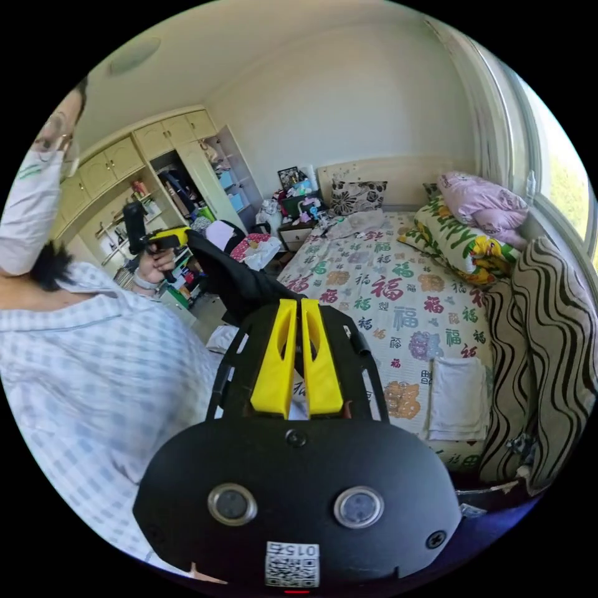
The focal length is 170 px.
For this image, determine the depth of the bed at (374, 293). Its depth is about 0.901 metres.
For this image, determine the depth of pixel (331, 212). Its depth is about 1.639 metres.
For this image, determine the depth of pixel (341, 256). Its depth is about 1.232 metres.
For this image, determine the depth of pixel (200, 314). Its depth is about 2.108 metres.
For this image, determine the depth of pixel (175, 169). Its depth is about 1.454 metres.
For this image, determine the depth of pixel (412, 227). Its depth is about 1.163 metres.
